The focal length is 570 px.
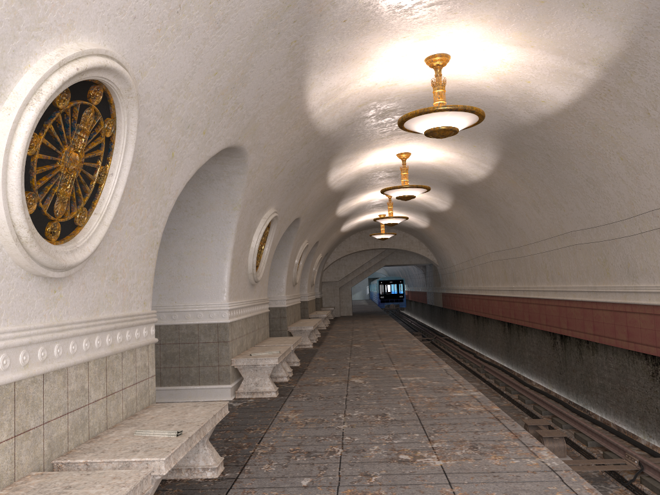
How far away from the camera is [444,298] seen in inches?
1014

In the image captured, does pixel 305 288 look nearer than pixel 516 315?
No

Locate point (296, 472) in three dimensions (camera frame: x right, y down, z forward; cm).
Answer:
(-25, 167, 424)

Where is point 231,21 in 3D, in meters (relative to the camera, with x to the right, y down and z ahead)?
(-0.68, -1.57, 3.98)

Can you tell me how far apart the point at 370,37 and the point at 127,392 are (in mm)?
4043

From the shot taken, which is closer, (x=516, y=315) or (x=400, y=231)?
(x=516, y=315)

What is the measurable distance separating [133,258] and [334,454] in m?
2.24

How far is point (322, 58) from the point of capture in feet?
18.7

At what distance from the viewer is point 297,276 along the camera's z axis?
15253 millimetres

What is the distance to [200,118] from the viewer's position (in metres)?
4.57

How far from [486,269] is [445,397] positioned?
35.2 feet

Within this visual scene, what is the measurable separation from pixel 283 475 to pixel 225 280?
3.52m

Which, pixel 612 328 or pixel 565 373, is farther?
pixel 565 373

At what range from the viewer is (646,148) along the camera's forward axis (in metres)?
6.61

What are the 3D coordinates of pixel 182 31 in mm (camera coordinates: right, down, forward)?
(-922, -1347, 3562)

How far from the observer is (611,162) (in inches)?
294

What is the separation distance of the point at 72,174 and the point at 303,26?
2593 millimetres

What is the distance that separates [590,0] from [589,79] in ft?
4.66

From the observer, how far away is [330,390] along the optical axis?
25.0ft

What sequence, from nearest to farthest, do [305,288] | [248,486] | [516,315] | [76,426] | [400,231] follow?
[76,426], [248,486], [516,315], [305,288], [400,231]

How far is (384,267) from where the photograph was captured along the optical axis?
5919cm

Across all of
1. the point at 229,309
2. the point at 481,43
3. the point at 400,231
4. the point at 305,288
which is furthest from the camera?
the point at 400,231

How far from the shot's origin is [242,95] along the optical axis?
16.6 feet
